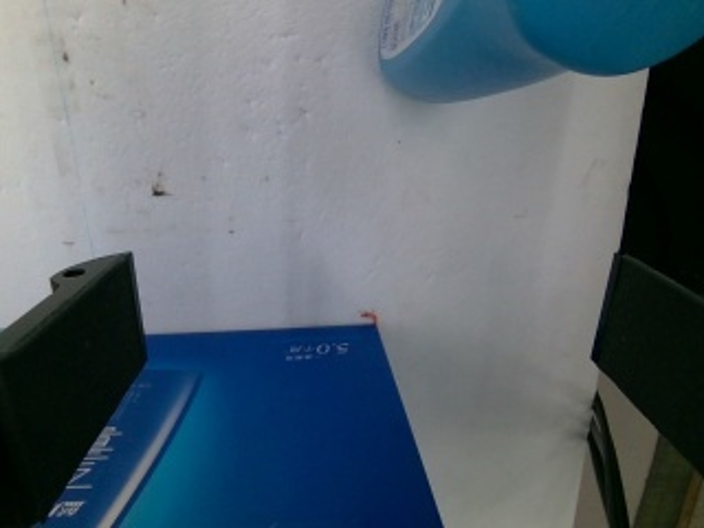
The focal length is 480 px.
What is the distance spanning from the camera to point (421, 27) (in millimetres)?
151

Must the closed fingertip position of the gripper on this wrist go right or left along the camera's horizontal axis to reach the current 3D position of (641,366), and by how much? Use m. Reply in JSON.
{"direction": "right", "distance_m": 0.050}

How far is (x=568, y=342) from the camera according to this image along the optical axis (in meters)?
0.30

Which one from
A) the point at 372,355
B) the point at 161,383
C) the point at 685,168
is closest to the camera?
the point at 161,383

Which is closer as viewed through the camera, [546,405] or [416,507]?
[416,507]

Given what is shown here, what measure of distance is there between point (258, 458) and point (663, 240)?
314mm

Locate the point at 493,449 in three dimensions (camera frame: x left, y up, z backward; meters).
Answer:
(-0.092, -0.122, -0.318)

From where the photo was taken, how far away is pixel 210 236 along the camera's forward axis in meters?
0.26

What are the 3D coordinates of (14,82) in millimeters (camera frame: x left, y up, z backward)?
(165, 89, -222)

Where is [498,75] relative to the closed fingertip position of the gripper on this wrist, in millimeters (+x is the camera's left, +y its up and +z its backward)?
(-35, 57, -14)

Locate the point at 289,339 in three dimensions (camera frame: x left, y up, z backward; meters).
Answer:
(0.035, -0.041, -0.260)

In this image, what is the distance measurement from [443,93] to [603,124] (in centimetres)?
12.4

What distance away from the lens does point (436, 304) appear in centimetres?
28.2

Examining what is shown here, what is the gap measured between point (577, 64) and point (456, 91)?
0.258 ft

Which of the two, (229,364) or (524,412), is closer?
(229,364)

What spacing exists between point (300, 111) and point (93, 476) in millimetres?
183

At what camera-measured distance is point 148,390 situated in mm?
210

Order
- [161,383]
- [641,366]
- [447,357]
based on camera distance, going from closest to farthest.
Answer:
[641,366] < [161,383] < [447,357]

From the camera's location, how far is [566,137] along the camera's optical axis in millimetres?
260

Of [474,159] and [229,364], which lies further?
[474,159]

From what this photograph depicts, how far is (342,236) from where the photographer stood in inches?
10.36

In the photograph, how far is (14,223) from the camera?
0.24 metres

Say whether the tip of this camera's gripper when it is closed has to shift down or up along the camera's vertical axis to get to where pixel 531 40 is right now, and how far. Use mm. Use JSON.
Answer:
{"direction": "up", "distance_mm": 52}

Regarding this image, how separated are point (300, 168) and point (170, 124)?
0.226ft

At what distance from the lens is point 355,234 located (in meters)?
0.26

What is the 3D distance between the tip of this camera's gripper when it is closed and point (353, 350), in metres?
0.14

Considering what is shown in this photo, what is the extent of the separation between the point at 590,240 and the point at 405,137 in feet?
0.41
